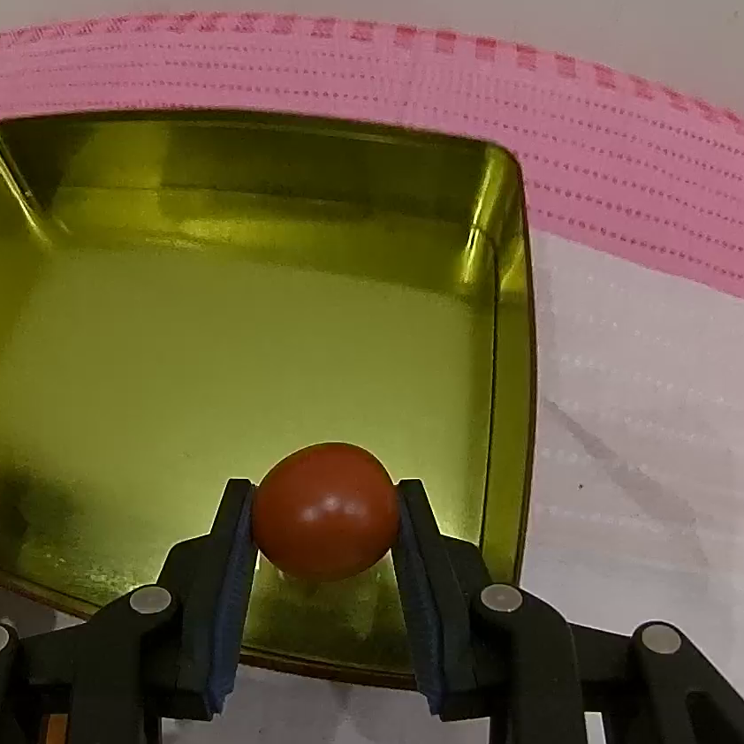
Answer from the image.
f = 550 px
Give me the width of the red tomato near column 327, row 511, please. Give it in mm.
29 millimetres
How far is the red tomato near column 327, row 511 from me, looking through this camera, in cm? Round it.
10 centimetres
